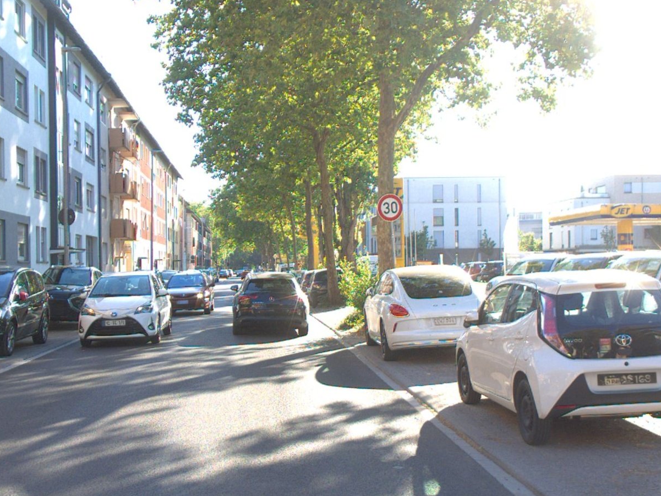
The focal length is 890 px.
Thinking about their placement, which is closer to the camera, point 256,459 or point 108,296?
point 256,459

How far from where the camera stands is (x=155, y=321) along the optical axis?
1876 cm

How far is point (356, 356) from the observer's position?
16607 millimetres

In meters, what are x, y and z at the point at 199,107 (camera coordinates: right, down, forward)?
(-4.72, -4.81, 31.84)

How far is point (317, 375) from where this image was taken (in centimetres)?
1357

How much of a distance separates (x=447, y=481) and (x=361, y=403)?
4.09 m

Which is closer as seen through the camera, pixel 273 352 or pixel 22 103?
pixel 273 352

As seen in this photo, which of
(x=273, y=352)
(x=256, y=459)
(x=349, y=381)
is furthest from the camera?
(x=273, y=352)

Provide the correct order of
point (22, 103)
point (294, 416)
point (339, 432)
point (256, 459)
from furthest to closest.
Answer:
point (22, 103) → point (294, 416) → point (339, 432) → point (256, 459)

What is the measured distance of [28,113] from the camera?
35.4 meters

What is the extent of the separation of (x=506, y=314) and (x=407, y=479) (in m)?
2.54

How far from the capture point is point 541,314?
818 cm

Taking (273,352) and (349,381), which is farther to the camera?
(273,352)

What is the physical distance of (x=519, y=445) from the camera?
818cm

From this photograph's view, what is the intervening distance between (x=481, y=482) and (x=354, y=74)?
11940mm

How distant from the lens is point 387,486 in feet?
22.1

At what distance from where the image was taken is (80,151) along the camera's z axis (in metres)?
46.3

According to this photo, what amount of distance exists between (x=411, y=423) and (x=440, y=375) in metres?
4.00

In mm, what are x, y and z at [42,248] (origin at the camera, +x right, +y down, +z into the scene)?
(-12282, 11, 37230)

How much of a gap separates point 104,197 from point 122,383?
4223 cm

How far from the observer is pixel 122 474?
7009mm

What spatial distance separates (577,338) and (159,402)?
5205mm

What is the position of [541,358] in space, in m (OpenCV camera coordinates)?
(1.85, 0.93, 7.94)
